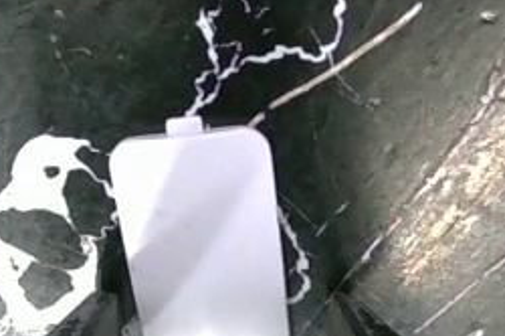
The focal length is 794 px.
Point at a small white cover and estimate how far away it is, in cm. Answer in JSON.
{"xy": [204, 274], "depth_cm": 14.0}
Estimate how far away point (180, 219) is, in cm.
13.5
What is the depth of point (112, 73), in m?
0.129
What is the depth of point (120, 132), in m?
0.134
